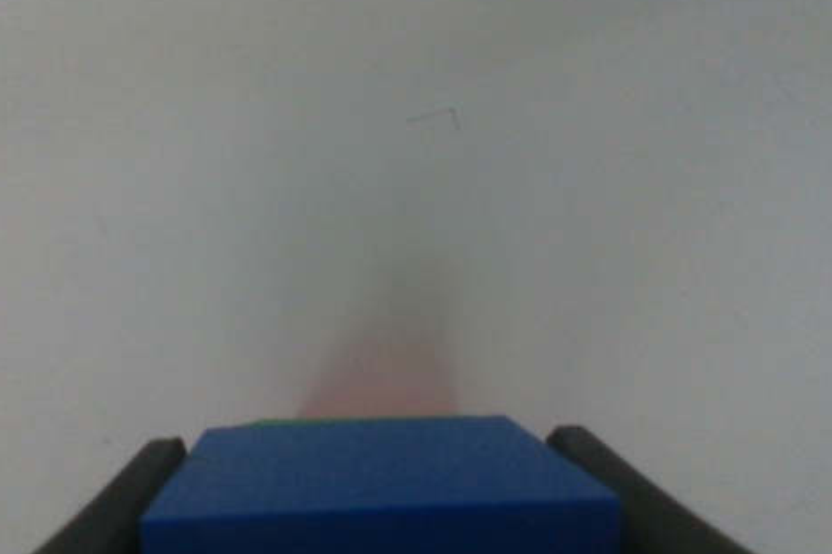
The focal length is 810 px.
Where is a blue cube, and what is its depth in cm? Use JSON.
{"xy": [391, 515], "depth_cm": 10.5}
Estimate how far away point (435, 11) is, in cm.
26.7
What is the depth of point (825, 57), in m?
0.263
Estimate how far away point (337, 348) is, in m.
0.249
